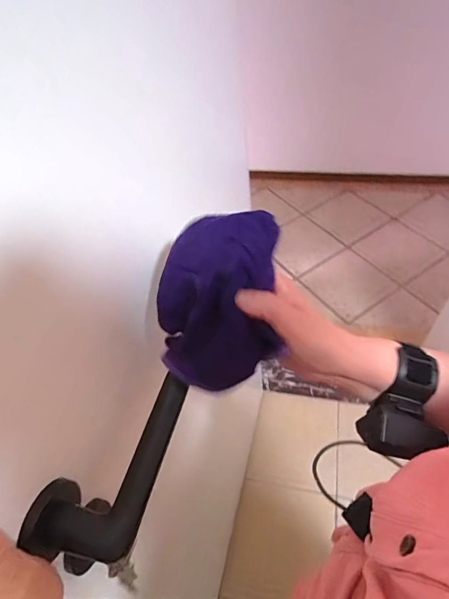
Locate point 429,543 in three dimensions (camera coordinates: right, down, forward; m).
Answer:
(0.106, 0.127, 0.200)

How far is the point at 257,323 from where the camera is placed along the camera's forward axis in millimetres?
285

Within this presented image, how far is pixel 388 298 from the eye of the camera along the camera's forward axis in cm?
150.2

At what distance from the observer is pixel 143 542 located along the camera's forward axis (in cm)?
75.0

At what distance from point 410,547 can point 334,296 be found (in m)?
1.368

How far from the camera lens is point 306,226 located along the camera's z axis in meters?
1.754

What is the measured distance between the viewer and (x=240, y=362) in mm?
297

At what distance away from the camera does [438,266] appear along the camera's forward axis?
1550mm

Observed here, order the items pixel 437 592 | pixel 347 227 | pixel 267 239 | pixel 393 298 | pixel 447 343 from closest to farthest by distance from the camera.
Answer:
pixel 437 592
pixel 267 239
pixel 447 343
pixel 393 298
pixel 347 227

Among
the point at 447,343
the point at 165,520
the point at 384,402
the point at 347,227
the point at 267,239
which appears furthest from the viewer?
the point at 347,227

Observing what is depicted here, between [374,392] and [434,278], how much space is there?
1.412 metres

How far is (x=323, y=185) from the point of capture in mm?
1862

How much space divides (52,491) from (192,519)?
64.1 centimetres

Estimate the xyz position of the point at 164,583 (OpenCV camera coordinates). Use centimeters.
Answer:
(-11.3, 53.4, 72.4)

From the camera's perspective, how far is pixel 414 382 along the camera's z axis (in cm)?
31.3

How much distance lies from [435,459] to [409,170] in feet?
5.925

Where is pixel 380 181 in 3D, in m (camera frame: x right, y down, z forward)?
(0.757, -0.571, 1.866)

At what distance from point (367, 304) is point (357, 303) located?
0.038 meters

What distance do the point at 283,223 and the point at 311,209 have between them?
15.3 cm

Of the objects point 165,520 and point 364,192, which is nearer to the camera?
point 165,520

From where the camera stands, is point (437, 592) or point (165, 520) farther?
point (165, 520)

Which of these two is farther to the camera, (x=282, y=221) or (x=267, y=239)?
(x=282, y=221)

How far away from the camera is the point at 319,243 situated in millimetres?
1716
